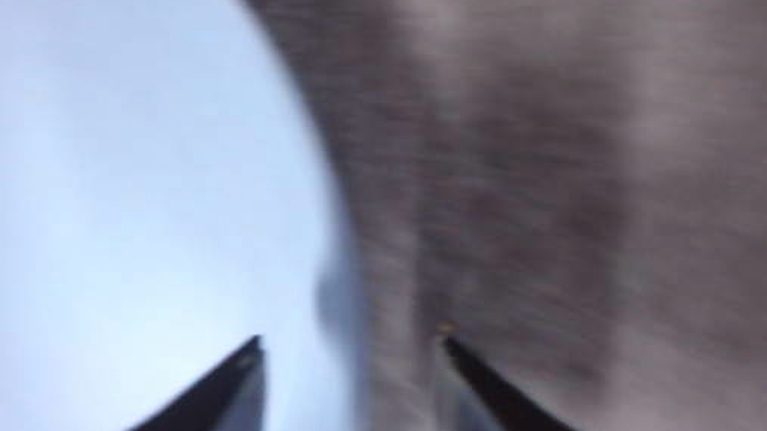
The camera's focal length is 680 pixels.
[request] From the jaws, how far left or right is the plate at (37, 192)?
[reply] 83 millimeters left.
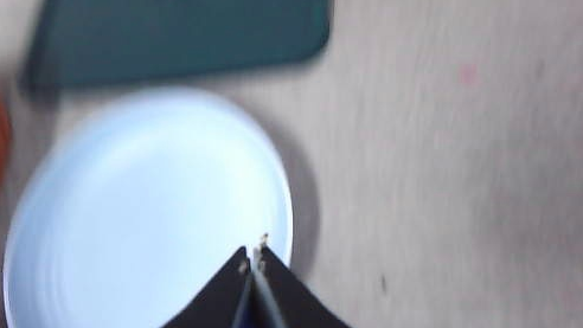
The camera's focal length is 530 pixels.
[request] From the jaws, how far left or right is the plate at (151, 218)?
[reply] 70 millimeters left.
